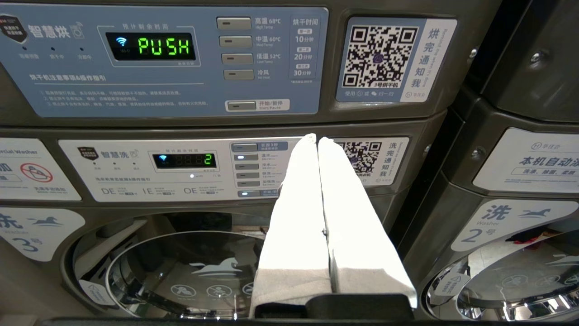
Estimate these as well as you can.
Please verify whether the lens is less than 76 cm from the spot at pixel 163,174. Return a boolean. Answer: True
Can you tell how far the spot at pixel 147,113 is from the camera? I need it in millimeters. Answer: 298 mm.
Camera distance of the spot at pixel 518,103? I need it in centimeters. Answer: 34 cm.
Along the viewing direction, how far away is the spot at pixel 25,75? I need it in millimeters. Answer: 271 mm.
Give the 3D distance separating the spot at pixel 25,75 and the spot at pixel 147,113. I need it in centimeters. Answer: 10 cm.
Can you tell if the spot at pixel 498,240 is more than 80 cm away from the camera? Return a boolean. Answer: False
